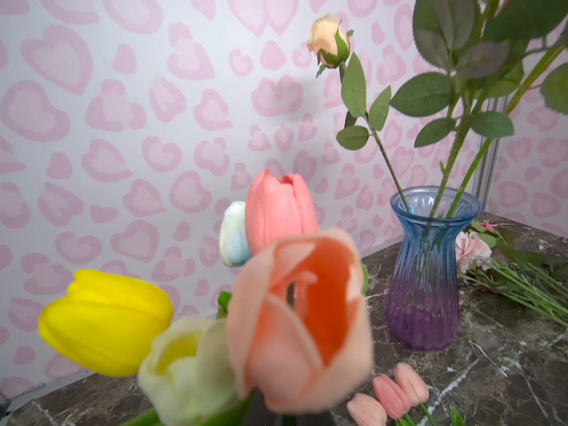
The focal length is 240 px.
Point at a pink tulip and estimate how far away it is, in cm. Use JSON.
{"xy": [279, 205], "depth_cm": 10.2}
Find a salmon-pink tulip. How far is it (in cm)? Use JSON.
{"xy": [367, 411], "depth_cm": 28.7}
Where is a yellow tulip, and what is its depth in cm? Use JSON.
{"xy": [102, 324], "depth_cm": 8.6}
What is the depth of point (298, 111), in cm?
46.3
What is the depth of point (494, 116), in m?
0.167
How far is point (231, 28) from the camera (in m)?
0.383
